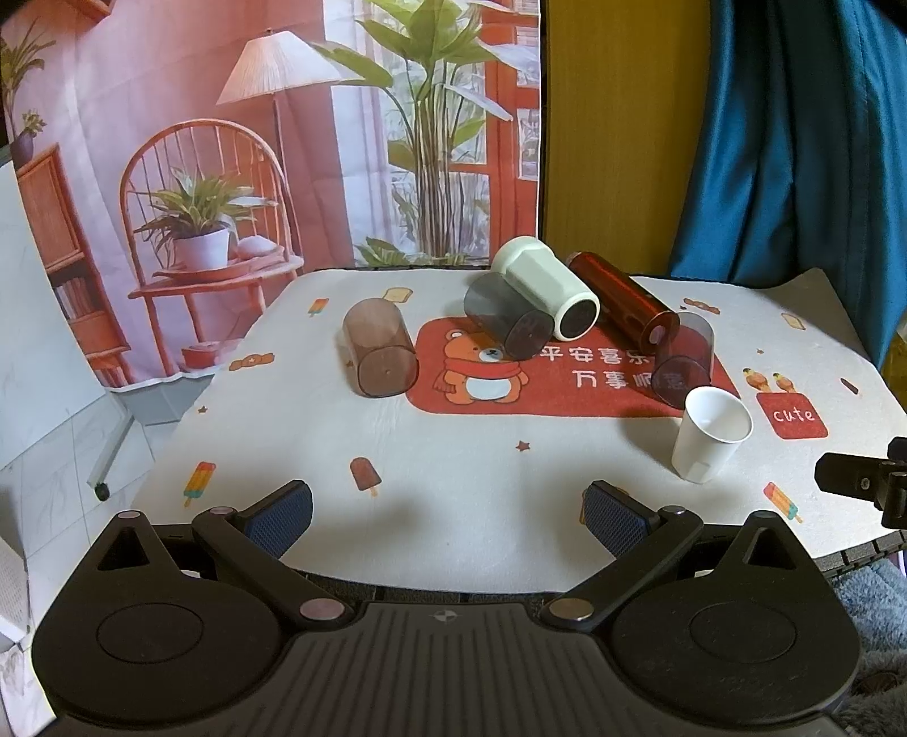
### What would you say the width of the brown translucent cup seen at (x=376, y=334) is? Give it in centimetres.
5.8

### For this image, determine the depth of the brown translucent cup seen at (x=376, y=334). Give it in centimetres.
40.5

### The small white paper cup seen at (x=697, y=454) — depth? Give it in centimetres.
29.7

